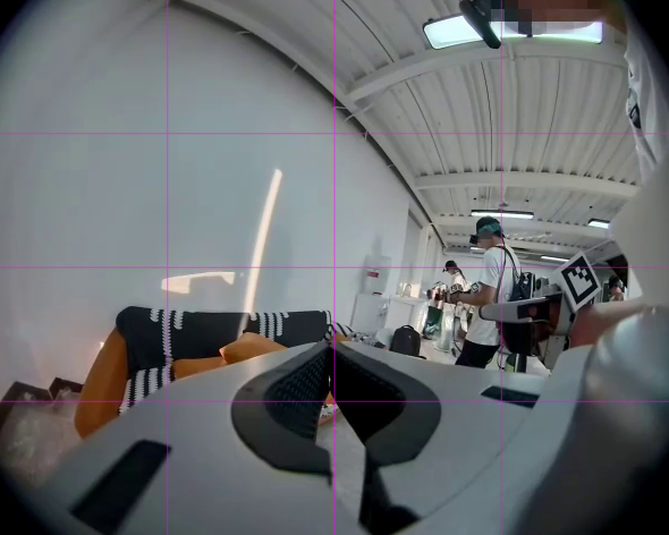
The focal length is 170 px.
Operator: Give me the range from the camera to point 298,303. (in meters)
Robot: approx. 1.39 metres
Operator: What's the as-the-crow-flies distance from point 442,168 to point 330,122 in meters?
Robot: approx. 1.95 metres
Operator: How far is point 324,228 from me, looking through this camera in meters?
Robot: approx. 1.49 metres
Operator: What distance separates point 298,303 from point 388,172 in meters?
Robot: approx. 2.17 metres
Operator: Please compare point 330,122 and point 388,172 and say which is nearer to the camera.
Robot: point 330,122
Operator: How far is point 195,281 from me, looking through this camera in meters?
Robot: approx. 0.80 metres
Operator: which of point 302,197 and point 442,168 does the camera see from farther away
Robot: point 442,168
